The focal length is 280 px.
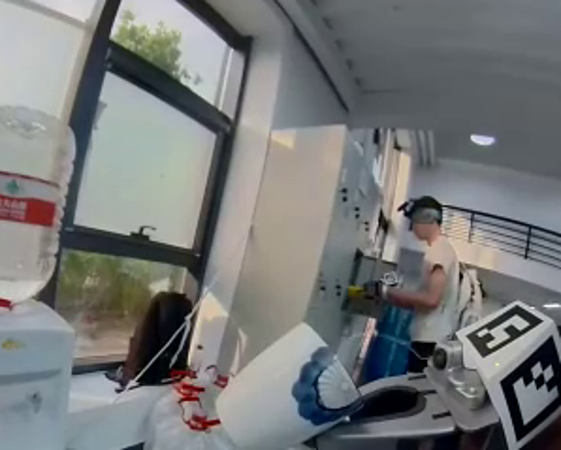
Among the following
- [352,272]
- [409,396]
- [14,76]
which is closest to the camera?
[409,396]

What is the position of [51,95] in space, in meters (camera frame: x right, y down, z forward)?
(-0.876, -0.626, 0.949)

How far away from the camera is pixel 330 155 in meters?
1.538

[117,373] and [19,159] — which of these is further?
[117,373]

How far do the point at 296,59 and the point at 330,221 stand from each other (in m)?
1.249

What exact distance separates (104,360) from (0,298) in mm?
966

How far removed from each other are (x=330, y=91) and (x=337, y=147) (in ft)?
4.248

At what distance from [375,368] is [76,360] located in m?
2.917

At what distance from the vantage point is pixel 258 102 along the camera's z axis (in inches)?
72.40

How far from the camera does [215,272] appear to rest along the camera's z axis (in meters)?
1.657

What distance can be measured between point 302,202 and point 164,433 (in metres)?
1.257

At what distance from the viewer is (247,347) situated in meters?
1.432

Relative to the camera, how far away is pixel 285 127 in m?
1.893

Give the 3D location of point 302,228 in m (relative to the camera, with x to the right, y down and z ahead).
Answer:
(0.107, 0.018, 1.498)

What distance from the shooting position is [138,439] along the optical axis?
3.229 feet

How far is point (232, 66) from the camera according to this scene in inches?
78.24

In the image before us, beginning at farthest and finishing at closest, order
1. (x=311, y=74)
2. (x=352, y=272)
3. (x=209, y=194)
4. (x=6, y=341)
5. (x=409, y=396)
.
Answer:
(x=311, y=74)
(x=352, y=272)
(x=209, y=194)
(x=6, y=341)
(x=409, y=396)

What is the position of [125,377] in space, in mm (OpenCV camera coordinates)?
(-723, 734, 1097)

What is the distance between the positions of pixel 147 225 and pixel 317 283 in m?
0.898

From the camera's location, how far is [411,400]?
0.722 feet

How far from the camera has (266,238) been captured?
61.74 inches

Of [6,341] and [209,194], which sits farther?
[209,194]
